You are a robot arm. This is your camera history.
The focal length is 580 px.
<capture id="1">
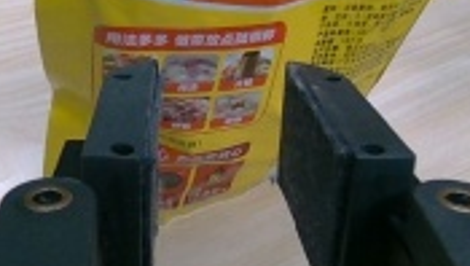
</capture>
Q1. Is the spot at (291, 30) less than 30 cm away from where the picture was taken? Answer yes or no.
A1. Yes

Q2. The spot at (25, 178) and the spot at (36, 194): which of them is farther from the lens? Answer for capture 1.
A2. Probably the spot at (25, 178).

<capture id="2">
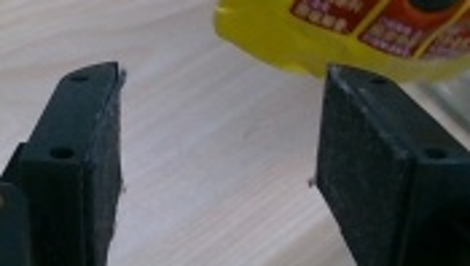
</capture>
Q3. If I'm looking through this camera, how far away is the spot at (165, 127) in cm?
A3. Approximately 22.9 cm.

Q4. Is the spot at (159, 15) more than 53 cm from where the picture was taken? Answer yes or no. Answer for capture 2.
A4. No

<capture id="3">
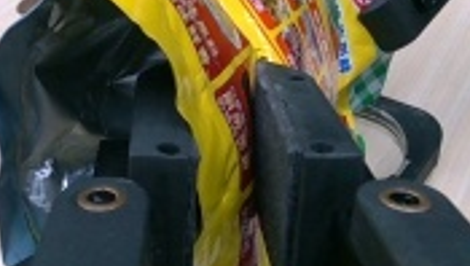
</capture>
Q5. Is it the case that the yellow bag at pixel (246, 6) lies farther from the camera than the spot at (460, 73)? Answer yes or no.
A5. No

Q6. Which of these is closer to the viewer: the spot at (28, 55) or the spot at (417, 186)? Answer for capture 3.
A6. I'd say the spot at (417, 186).

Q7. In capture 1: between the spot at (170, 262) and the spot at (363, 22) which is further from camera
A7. I'd go with the spot at (170, 262).

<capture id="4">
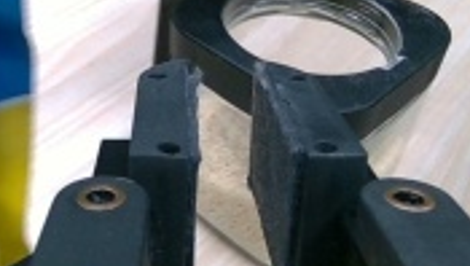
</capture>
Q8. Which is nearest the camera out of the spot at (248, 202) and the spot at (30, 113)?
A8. Looks like the spot at (30, 113).

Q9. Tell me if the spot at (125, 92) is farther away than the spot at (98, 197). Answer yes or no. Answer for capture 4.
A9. Yes

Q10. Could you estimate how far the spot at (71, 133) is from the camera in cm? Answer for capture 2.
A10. 8.1 cm.

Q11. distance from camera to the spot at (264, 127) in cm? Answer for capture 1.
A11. 18.4 cm or so.

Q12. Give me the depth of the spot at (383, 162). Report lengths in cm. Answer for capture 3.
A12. That's 28.4 cm.

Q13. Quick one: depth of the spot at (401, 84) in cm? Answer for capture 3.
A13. I'd estimate 41.5 cm.

